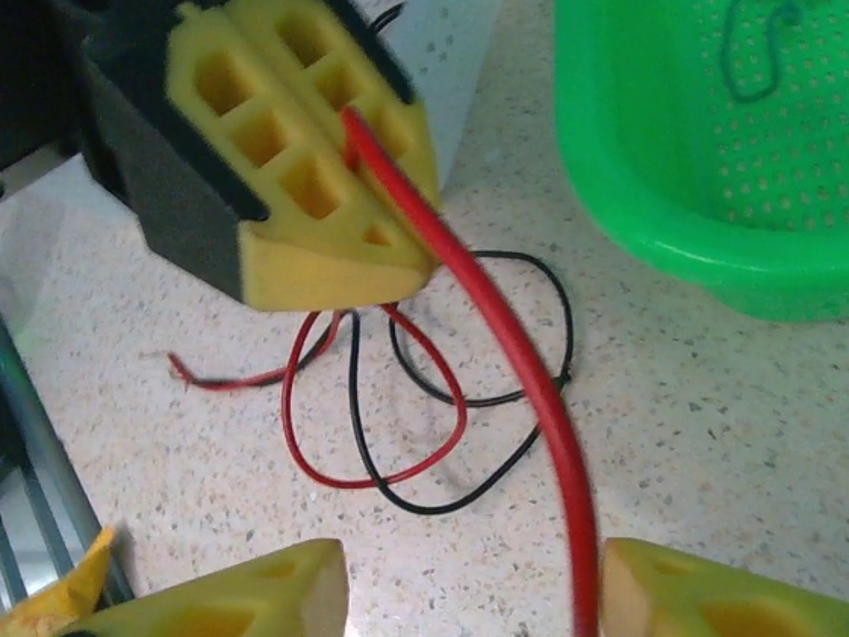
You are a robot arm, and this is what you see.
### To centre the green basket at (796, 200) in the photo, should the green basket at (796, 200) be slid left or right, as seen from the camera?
Left.

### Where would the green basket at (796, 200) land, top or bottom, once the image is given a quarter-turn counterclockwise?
Top.

